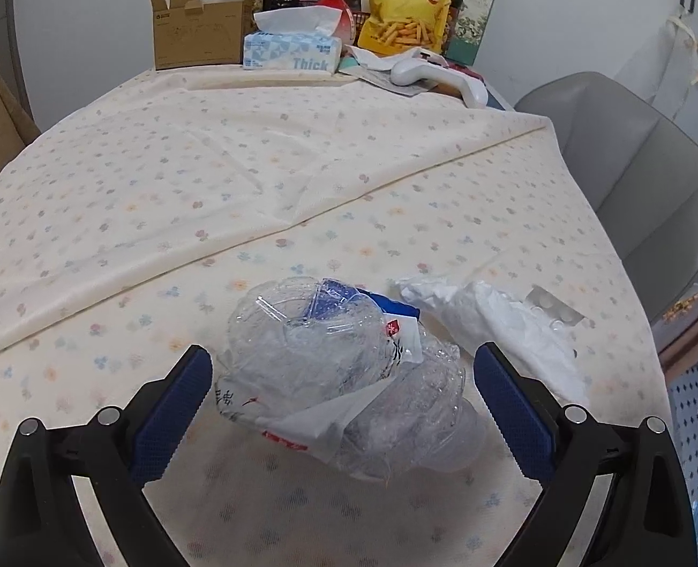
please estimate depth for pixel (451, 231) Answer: 9.2in
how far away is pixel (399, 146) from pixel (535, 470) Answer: 11.1in
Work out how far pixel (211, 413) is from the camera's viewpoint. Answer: 5.2in
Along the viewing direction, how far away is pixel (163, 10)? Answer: 12.8in
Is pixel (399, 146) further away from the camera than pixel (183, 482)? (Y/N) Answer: Y
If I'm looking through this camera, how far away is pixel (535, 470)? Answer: 2.5in
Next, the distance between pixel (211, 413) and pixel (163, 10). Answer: 22.8in
